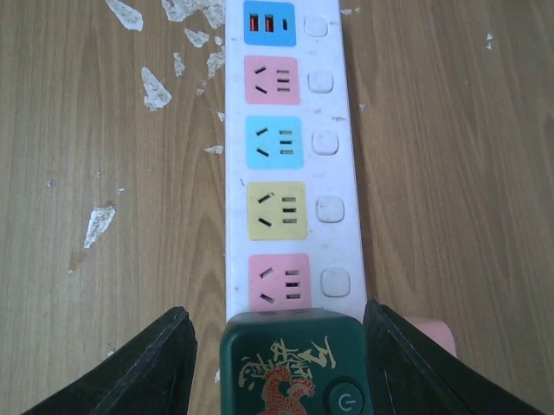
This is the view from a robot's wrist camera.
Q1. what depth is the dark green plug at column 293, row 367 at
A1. 12.1 centimeters.

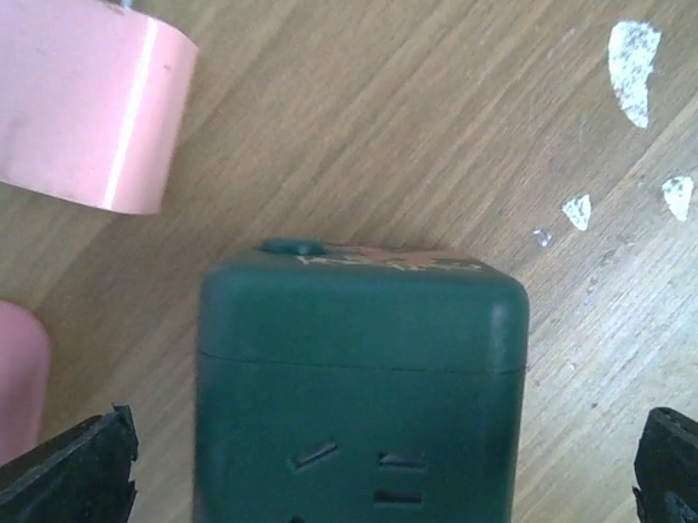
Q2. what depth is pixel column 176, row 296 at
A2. 14.5 centimeters.

